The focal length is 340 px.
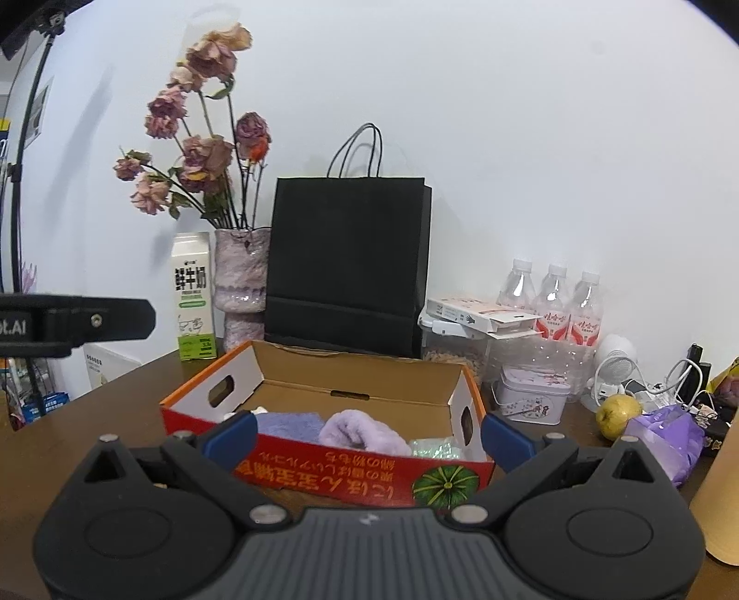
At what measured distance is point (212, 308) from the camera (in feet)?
1.917

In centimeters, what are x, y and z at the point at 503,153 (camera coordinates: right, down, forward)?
(22.2, -30.1, 48.7)

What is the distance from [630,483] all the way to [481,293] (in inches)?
21.07

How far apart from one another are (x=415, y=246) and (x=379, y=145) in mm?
233

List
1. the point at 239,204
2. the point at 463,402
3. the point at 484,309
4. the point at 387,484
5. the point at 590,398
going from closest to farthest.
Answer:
the point at 387,484
the point at 463,402
the point at 484,309
the point at 590,398
the point at 239,204

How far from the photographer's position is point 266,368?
51.4 centimetres

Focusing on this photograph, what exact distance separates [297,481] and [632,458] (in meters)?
0.284

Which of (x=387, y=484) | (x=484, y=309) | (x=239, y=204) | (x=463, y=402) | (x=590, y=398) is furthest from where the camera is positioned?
(x=239, y=204)

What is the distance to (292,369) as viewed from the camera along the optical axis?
1.672 ft

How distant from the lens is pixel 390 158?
544mm

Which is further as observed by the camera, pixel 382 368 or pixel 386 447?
pixel 382 368

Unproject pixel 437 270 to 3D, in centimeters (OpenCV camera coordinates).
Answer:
(11.4, -10.7, 57.5)

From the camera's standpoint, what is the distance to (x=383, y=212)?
1.529ft

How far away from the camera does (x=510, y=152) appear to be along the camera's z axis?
483mm

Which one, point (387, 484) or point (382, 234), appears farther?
point (382, 234)

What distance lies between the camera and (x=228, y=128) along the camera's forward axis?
60.7cm

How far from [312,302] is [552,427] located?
41.6 centimetres

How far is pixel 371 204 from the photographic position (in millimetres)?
470

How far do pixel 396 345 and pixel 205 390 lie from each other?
10.79 inches

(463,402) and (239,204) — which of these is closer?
(463,402)

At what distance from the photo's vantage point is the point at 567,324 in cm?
48.7

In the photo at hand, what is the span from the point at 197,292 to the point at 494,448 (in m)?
0.572

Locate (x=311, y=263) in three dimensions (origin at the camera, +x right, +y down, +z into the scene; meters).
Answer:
(-0.093, -0.109, 0.522)
